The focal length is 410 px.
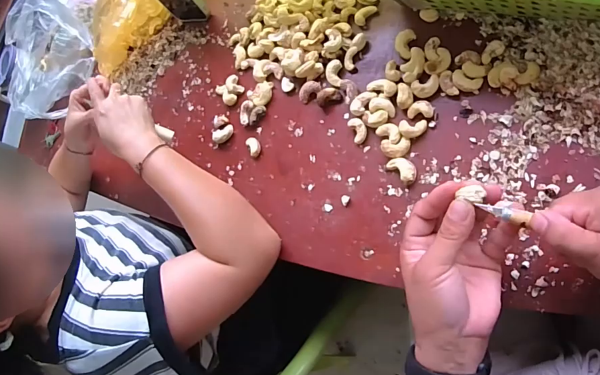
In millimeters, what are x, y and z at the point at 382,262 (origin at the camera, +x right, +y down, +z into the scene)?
(71, 67, 356)

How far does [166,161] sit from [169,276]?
10.3 cm

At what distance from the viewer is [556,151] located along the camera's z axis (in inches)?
11.46

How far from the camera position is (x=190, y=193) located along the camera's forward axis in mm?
368

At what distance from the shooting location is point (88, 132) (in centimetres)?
48.7

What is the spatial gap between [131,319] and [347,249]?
0.211 meters

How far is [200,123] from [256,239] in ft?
0.640

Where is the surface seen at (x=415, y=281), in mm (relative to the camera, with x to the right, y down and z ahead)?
(74, 64, 263)

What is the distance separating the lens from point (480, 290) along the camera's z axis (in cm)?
26.0

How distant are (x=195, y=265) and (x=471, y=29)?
0.339 m

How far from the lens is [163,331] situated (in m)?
0.342

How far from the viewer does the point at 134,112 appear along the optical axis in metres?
0.395

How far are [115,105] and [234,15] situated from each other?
0.211 metres

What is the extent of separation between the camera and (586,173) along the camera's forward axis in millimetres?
276

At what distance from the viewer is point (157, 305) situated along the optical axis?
345mm

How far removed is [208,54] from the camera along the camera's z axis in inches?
20.43

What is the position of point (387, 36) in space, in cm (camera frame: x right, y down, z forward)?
(8.6, -15.5, 39.8)
